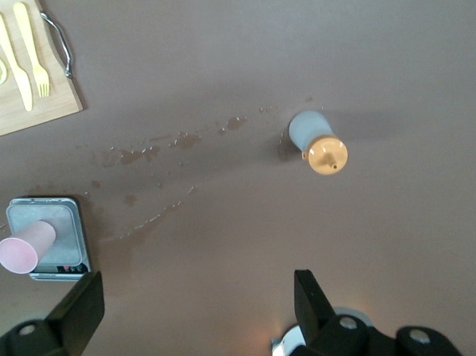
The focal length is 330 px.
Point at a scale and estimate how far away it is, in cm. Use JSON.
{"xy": [65, 261], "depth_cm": 68.9}
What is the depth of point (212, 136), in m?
0.612
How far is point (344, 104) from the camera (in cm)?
57.2
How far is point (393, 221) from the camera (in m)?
0.634
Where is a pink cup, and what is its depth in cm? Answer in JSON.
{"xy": [21, 251], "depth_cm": 57.5}
